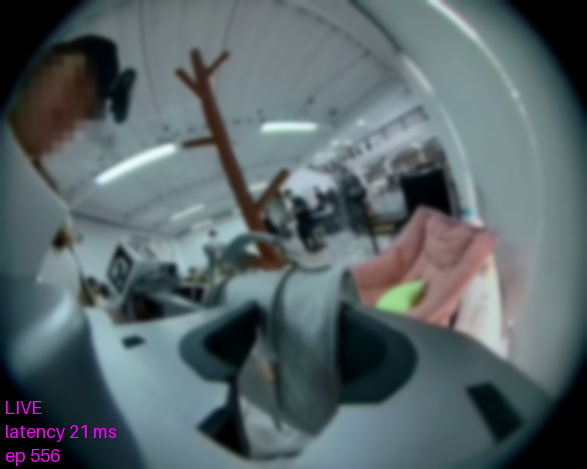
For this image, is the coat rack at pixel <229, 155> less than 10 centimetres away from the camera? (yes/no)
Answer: no
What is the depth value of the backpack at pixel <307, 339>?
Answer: around 7.6 centimetres
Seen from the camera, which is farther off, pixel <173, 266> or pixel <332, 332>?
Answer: pixel <173, 266>
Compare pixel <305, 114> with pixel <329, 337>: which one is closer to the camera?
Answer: pixel <329, 337>
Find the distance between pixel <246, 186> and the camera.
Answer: around 23.7 centimetres
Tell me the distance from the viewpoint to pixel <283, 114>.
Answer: around 207.0 centimetres
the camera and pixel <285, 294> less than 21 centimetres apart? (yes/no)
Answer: yes
